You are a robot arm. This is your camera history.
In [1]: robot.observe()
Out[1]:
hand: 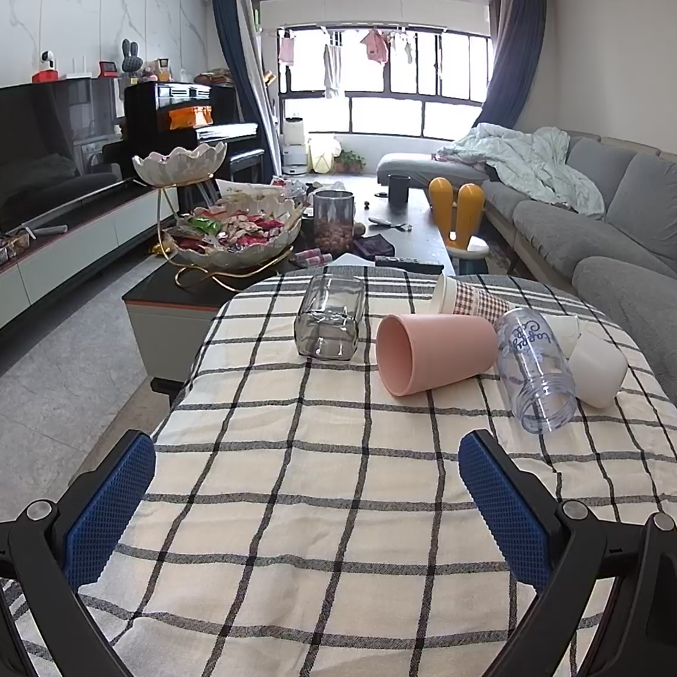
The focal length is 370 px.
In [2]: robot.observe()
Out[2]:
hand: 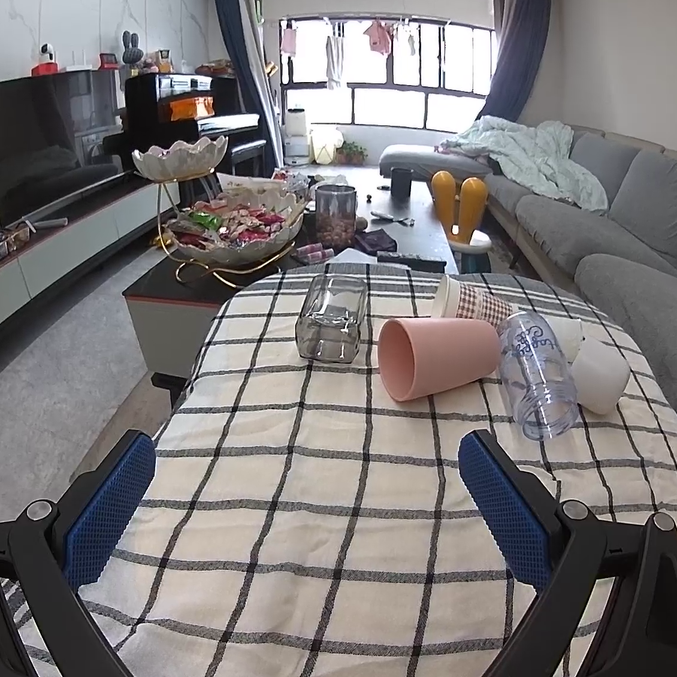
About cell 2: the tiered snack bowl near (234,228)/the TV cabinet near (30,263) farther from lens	The TV cabinet.
